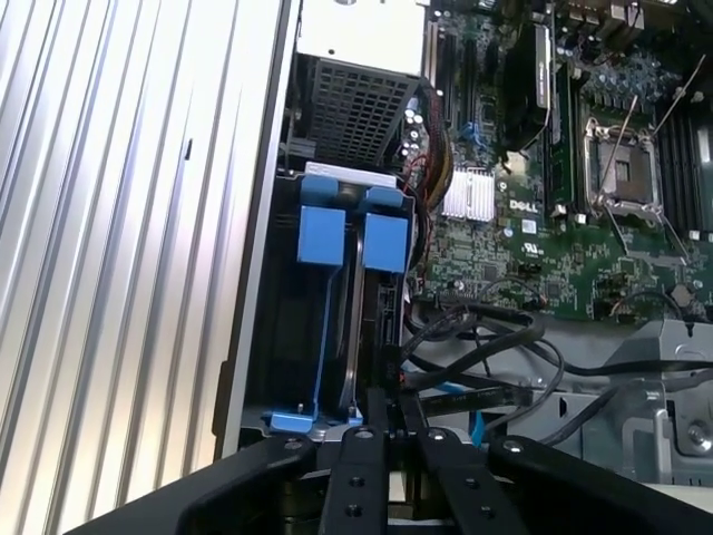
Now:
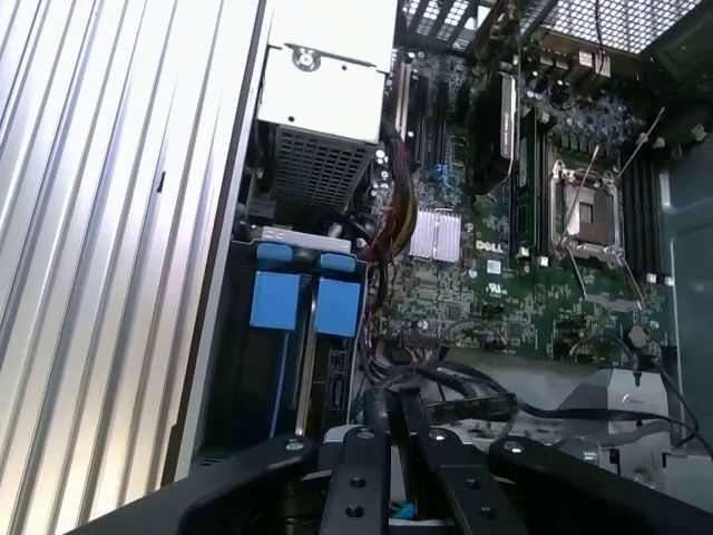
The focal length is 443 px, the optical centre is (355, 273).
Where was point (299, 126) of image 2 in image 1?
[339, 59]
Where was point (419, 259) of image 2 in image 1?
[453, 218]
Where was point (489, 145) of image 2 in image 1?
[523, 99]
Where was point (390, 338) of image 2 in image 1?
[426, 299]
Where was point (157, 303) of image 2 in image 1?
[189, 269]
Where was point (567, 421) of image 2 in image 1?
[615, 376]
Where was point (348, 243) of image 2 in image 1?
[393, 179]
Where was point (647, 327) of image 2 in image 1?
[691, 286]
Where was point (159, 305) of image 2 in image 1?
[191, 271]
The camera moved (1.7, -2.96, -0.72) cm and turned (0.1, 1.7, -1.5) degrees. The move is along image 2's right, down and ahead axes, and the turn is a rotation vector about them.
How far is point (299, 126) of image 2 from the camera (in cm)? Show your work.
In image 1: (339, 59)
Lens distortion: small
Corrected for the turn = (339, 59) rotated by (-0.1, -1.7, 1.5) degrees = (331, 59)
Shift in y = 59 - 126 = -67 px
Pixels from centre = 59 - 273 = -214 px
Depth = (focal length * move down - pixels from centre * move ahead) / shift = (443 * (-2.96) - (-214) * (-0.72)) / (-67) = (-1311.28 - 154.08) / (-67) = -1465.36 / (-67) = 21.9 cm
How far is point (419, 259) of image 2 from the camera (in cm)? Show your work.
In image 1: (453, 218)
Lens distortion: small
Corrected for the turn = (453, 218) rotated by (-0.1, -1.7, 1.5) degrees = (441, 222)
Shift in y = 222 - 259 = -37 px
Pixels from centre = 222 - 273 = -51 px
Depth = (focal length * move down - pixels from centre * move ahead) / shift = (443 * (-2.96) - (-51) * (-0.72)) / (-37) = (-1311.28 - 36.72) / (-37) = -1348 / (-37) = 36.4 cm
